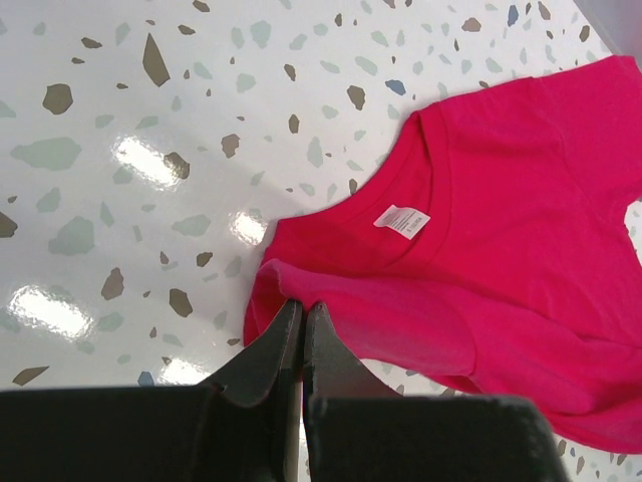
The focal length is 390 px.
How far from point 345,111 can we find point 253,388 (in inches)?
10.54

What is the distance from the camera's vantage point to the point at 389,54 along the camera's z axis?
317 millimetres

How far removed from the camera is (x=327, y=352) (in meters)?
0.094

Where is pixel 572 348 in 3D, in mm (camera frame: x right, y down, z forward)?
(254, 109, 402)

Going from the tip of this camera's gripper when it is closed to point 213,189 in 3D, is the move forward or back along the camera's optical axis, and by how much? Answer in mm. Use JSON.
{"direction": "forward", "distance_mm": 121}

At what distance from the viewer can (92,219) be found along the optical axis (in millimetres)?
241

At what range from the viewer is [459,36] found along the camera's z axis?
1.129ft

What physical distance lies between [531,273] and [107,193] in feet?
1.226

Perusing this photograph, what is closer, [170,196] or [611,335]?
[170,196]

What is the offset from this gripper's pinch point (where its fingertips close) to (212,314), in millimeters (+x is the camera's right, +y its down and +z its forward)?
(-72, 25, 123)

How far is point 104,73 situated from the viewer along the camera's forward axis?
241 millimetres

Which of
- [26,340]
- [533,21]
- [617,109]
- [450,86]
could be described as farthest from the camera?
[617,109]

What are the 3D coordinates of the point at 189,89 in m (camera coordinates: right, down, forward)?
(-0.093, -0.103, 0.260)

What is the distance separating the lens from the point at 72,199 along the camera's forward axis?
23.7cm

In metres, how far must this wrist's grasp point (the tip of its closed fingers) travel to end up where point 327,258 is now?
0.154

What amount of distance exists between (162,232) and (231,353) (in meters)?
0.097

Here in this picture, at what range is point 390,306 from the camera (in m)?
0.299

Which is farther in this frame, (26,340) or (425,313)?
(425,313)

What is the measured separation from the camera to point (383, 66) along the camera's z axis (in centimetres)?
31.6

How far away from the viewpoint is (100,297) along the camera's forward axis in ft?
0.803

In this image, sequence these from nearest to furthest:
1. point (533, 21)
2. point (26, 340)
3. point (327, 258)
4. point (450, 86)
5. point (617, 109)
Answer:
point (26, 340) → point (327, 258) → point (450, 86) → point (533, 21) → point (617, 109)

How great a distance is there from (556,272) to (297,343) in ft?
1.260

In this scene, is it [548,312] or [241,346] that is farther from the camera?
[548,312]

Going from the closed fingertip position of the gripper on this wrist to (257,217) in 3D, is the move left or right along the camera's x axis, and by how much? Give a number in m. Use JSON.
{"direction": "left", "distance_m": 0.042}

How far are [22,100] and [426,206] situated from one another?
288mm

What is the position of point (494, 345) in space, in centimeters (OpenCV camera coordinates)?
(15.2, 9.3, 35.6)

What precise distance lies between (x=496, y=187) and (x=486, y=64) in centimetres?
11.3
